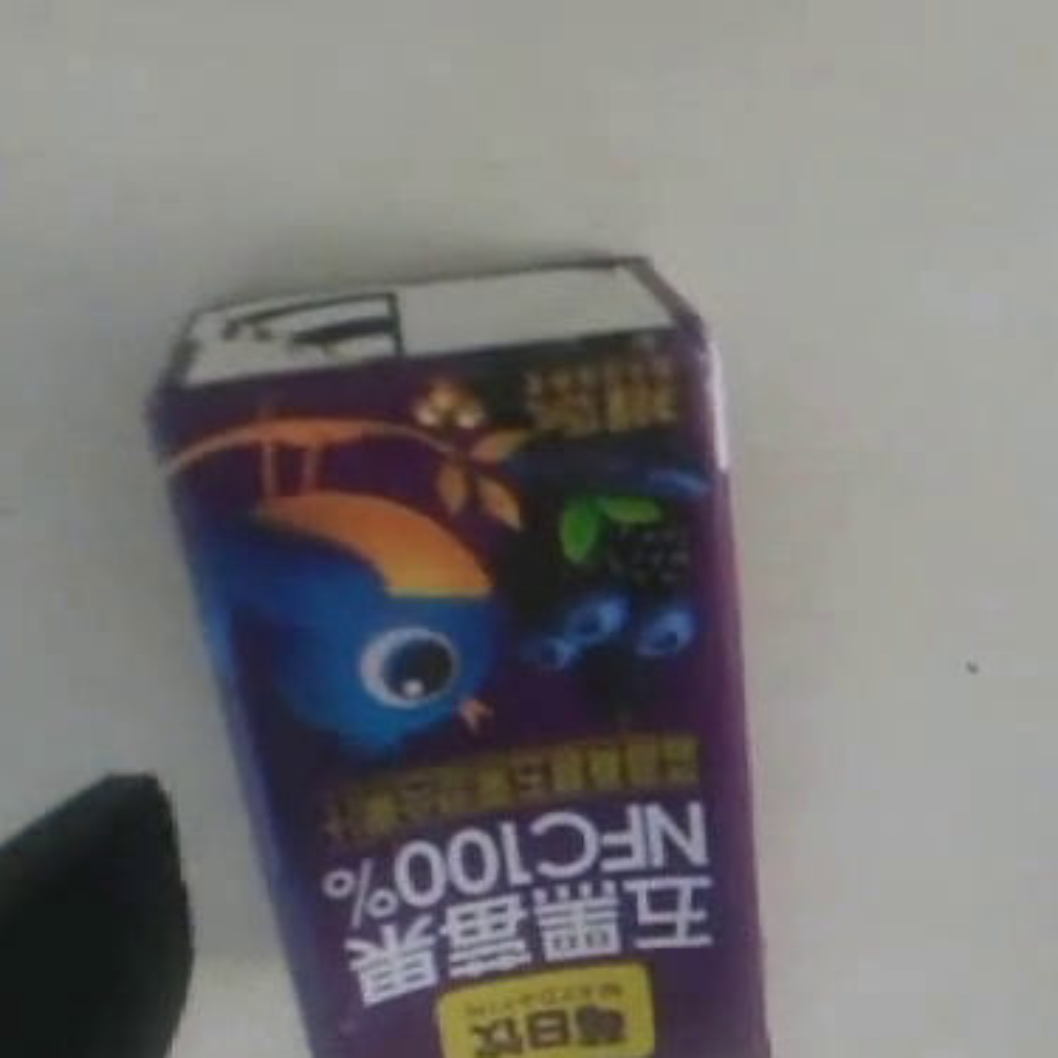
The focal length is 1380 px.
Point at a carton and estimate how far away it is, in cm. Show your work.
Pixel: (455, 732)
Edges: (239, 734), (741, 642)
Apparent span = sqrt((741 - 239)^2 + (734 - 642)^2) = 510 px
True span ≈ 4.6 cm
Distance from the camera = focal length * true span / apparent span = 1380 * 4.6 / 510 = 12.4 cm
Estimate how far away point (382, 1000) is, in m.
0.14
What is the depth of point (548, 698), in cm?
12.7
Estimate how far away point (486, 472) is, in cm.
11.6
